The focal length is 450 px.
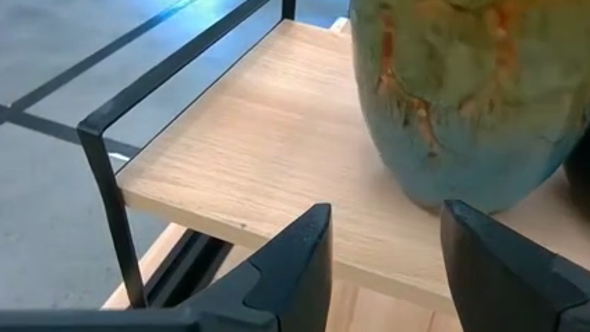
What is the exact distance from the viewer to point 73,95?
6.167ft

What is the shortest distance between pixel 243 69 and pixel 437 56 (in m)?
0.165

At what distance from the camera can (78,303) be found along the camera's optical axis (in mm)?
1219

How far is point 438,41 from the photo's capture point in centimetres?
12.2

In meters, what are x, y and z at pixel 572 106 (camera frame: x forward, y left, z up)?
(0.133, -0.088, 0.019)

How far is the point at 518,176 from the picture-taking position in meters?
0.158

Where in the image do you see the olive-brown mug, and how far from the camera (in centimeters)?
(507, 42), 11.5 centimeters

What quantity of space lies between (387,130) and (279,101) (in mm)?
100

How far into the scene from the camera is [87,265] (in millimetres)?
1303

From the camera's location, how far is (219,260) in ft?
1.141

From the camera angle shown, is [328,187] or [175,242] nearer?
[328,187]

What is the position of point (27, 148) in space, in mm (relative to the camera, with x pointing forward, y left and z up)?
(1644, 911, 63)

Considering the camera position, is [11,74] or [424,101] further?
[11,74]

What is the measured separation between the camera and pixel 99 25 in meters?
2.308

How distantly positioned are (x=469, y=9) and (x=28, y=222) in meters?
1.547

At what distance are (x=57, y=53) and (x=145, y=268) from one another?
2.105 meters

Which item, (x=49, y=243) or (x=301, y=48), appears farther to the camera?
(x=49, y=243)

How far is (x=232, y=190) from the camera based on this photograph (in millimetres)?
198
